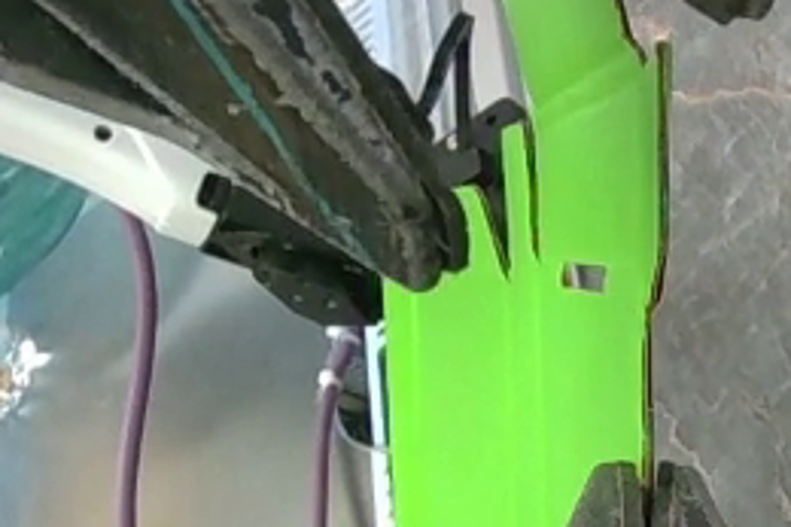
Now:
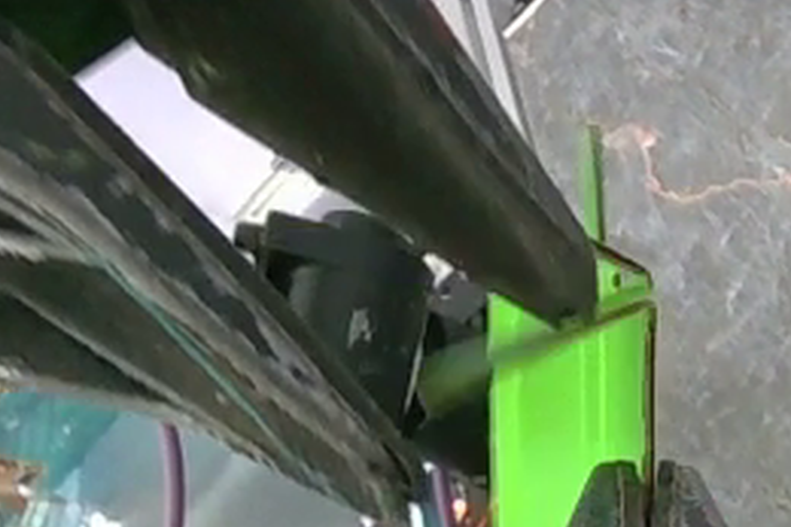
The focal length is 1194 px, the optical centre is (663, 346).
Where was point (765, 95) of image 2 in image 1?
[788, 7]
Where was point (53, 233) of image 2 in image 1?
moved
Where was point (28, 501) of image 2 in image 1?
out of view
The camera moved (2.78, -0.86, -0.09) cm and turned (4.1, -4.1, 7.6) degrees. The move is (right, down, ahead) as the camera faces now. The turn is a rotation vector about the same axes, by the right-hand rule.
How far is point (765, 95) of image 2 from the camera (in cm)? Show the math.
Match in image 1: (788, 7)
Lens distortion: small
Without the rotation = (788, 7) rotated by (-4.1, 4.1, -7.6) degrees = (832, 76)
Disparity in x = 832 - 765 = 67 px
Pixels from centre = 832 - 663 = 169 px
Depth = (focal length * move right - pixels from centre * move ahead) / disparity = (1194 * 2.78 - 169 * (-0.09)) / 67 = (3319.32 - (-15.21)) / 67 = 3334.53 / 67 = 49.8 cm
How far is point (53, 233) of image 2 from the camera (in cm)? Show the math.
Match in image 1: it moved, so can't triangulate
Depth: about 10.9 cm
